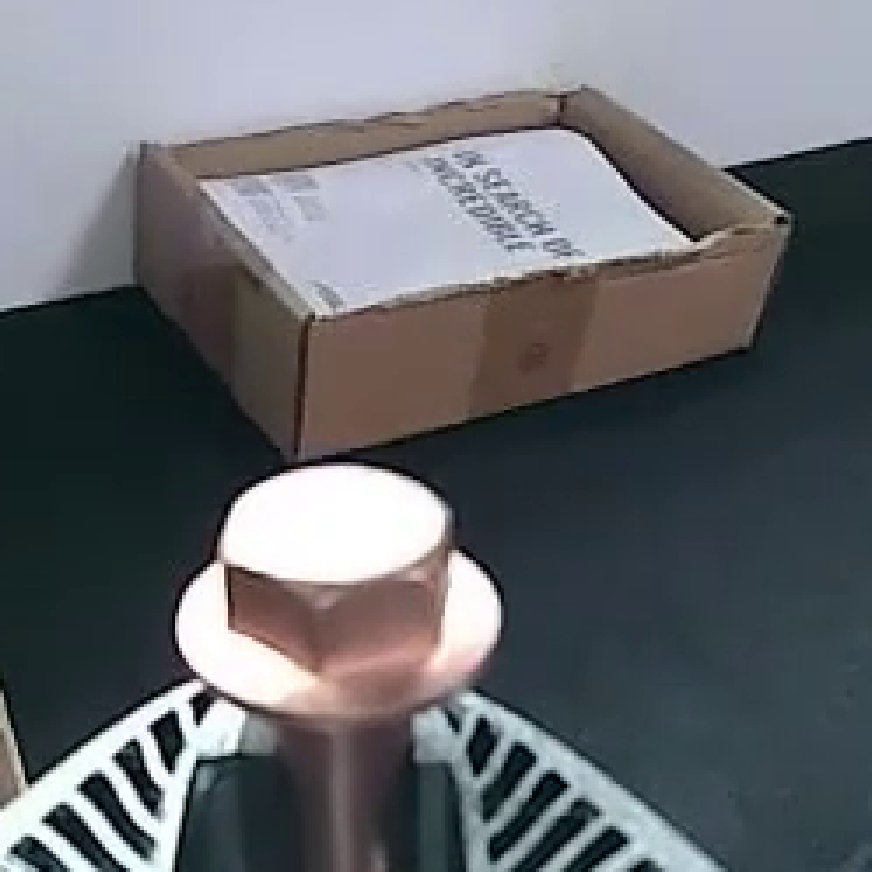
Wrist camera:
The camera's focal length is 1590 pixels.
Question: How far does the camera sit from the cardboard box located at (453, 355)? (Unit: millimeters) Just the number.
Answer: 495

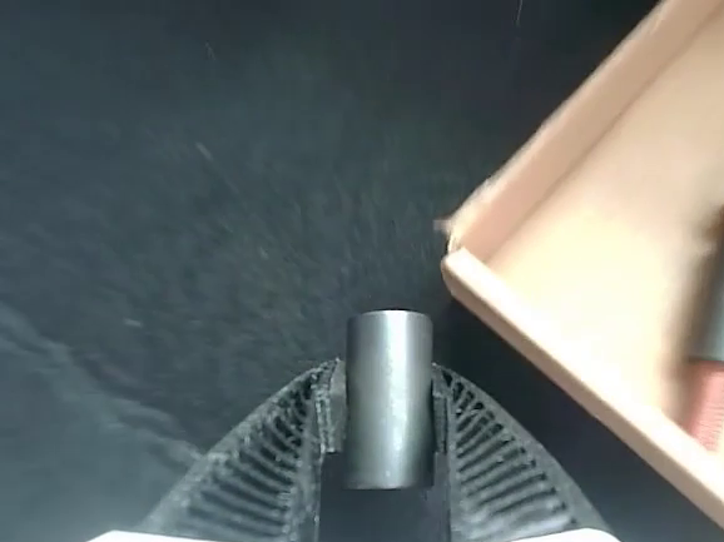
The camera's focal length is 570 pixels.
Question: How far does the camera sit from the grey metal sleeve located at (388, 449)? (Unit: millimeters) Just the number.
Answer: 120

